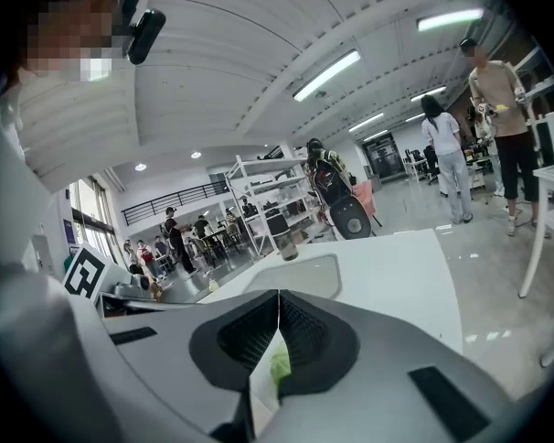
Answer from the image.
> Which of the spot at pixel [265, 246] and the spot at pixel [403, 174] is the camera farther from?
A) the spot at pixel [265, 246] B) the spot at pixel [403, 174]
B
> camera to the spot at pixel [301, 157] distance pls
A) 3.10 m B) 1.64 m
A
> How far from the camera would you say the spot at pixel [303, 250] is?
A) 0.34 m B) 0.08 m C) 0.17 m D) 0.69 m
D
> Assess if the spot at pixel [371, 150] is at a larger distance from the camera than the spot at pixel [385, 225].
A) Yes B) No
A
